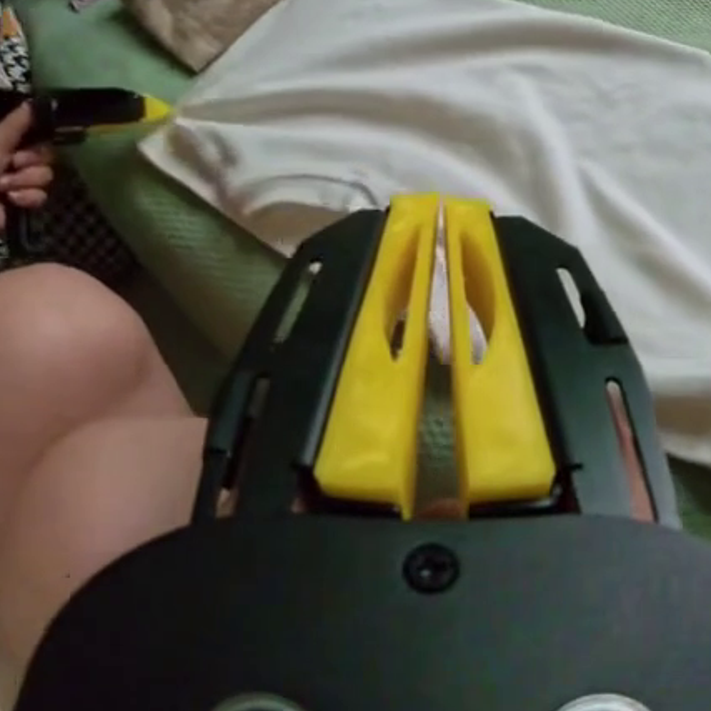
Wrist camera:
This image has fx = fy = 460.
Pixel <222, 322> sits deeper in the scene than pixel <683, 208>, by 140 mm.
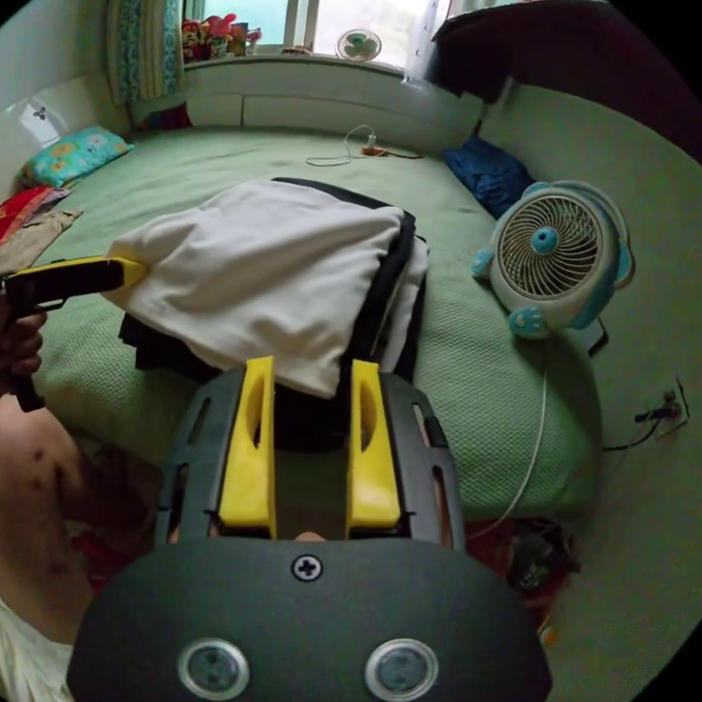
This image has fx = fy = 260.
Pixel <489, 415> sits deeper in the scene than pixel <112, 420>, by 120 mm.
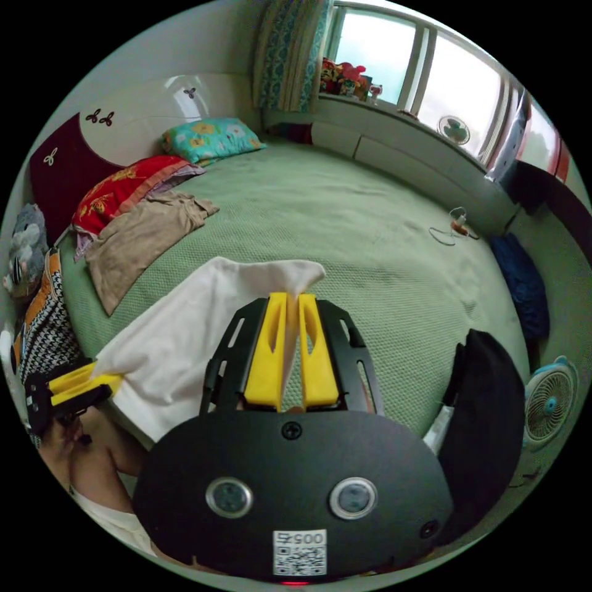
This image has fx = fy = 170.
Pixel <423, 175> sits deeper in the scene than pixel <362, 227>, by 440 mm.
